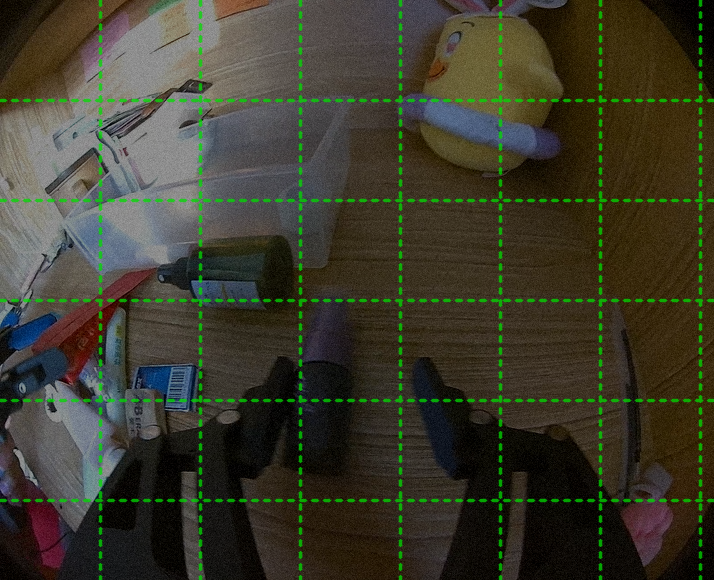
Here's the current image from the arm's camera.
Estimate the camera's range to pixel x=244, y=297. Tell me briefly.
Estimated at 0.131 meters.
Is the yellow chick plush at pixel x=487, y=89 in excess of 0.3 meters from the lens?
no
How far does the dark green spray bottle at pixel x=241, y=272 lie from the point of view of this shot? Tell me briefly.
The camera is 0.127 meters from the dark green spray bottle at pixel x=241, y=272.
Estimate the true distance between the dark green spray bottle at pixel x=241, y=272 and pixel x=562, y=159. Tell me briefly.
roughly 0.295 meters
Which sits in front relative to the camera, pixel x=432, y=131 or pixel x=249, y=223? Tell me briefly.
pixel x=249, y=223
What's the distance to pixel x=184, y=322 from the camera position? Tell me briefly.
I'd estimate 0.156 meters.
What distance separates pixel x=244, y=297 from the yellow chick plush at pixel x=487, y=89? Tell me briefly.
Roughly 0.225 meters in a straight line.
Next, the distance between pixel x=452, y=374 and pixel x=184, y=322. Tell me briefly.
Around 0.163 meters.
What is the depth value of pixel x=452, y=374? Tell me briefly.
Estimated at 0.124 meters.
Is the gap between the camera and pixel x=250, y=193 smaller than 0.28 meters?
yes
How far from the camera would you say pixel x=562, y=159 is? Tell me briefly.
0.187 meters from the camera.
